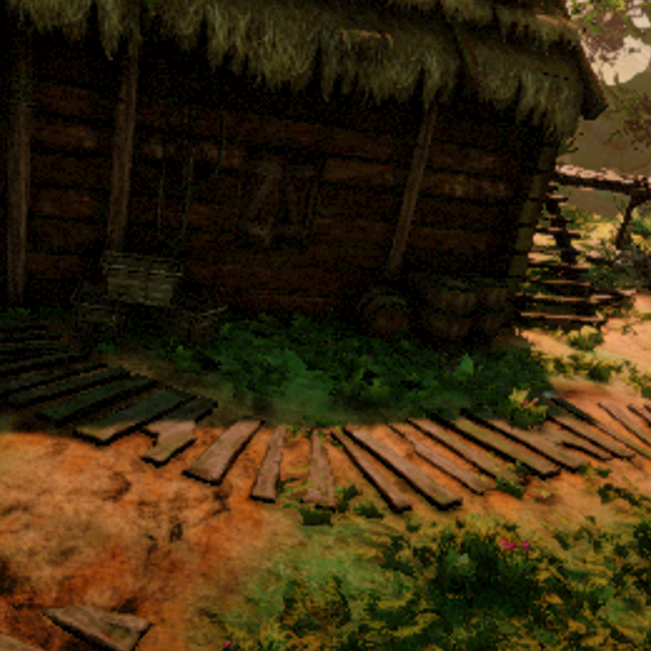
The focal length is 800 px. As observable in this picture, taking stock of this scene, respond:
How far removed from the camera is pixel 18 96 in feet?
29.2

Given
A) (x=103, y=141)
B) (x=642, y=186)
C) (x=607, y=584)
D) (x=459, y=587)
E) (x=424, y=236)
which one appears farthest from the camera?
(x=642, y=186)

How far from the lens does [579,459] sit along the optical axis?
27.2ft

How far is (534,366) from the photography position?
11192 mm

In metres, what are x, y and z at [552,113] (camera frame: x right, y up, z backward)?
(3.01, 2.70, -11.76)

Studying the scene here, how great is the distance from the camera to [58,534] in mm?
5453

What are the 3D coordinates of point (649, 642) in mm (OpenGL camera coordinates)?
(2316, -2287, -5574)

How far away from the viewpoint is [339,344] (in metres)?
9.99

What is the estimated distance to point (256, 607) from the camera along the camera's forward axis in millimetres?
5285

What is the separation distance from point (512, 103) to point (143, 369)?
654cm

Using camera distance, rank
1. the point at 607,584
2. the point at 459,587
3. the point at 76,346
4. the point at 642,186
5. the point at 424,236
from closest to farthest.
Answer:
the point at 459,587 → the point at 607,584 → the point at 76,346 → the point at 424,236 → the point at 642,186

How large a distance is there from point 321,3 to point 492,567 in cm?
715

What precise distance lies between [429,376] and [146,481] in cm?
480

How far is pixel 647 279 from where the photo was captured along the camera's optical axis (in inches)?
641

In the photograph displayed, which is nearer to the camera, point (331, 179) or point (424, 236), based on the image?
point (331, 179)

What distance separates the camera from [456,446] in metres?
8.02

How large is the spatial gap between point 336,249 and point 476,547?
608 centimetres

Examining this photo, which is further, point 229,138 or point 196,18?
point 229,138

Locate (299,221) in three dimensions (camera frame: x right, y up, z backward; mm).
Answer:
(-386, 1287, -11183)

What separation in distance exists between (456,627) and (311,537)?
1.28 meters

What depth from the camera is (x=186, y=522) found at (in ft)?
19.1

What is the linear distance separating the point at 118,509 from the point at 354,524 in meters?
1.84

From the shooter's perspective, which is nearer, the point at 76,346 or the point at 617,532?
the point at 617,532
